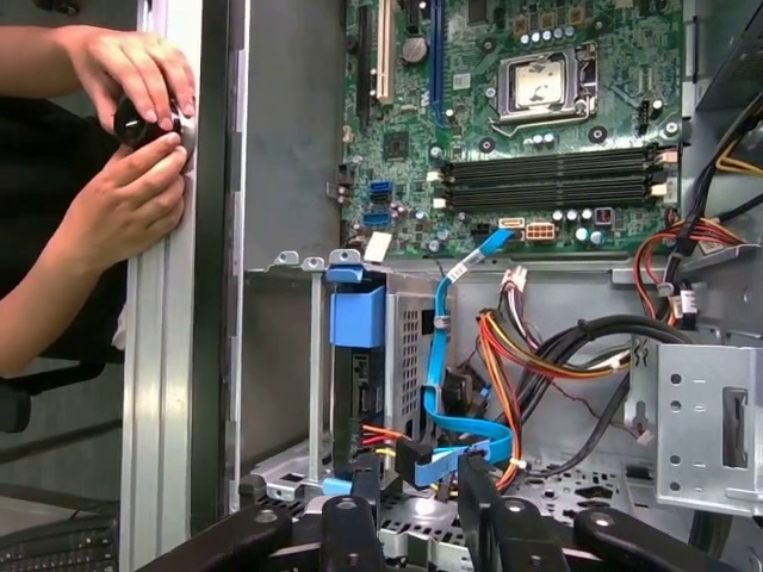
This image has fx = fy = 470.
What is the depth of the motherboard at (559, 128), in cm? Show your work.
Real span: about 24.4 cm
Endpoints: (343, 128), (680, 128)
Span in the image = 680 - 343 = 337 px
Distance from the camera = focal length * real span / span in the image = 470 * 24.4 / 337 = 34.0 cm
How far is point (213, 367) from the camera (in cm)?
24.6
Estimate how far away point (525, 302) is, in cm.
34.7
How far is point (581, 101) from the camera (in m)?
0.325
